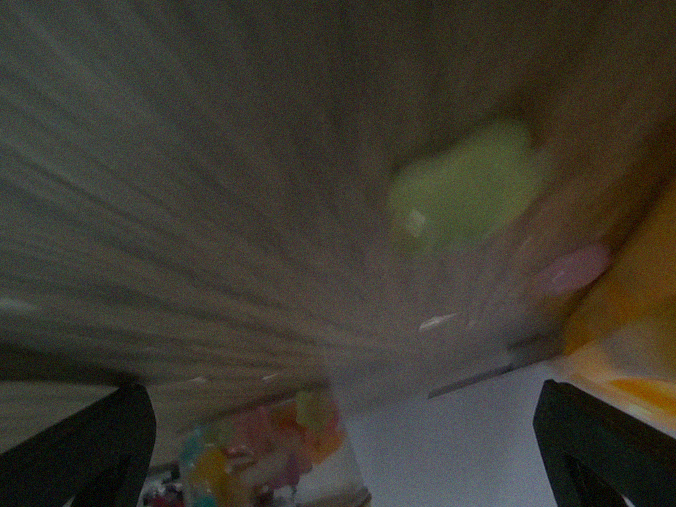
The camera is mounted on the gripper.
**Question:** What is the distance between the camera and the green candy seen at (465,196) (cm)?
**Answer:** 5.9 cm

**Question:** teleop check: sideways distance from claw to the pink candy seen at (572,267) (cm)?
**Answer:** right: 6.9 cm

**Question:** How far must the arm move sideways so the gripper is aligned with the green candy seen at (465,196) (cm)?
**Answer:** right: 1.7 cm

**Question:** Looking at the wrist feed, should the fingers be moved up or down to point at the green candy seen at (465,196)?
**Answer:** up

